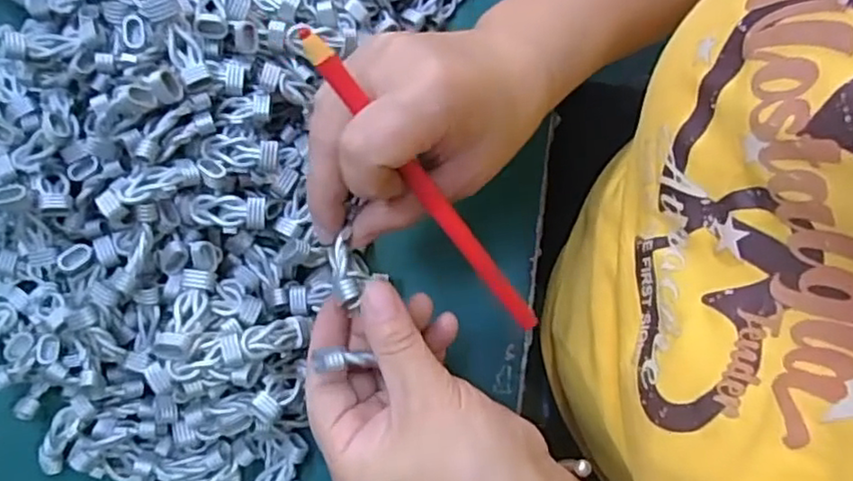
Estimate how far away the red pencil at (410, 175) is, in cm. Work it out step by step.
Edges: (301, 28), (533, 327)
Actual size across the line of sight ≈ 15.8 cm
Size in the image = sqrt((533 - 301)^2 + (327 - 28)^2) = 378 px
Focal length ≈ 650 px
Depth = focal length * actual size / size in the image = 650 * 15.8 / 378 = 27.2 cm
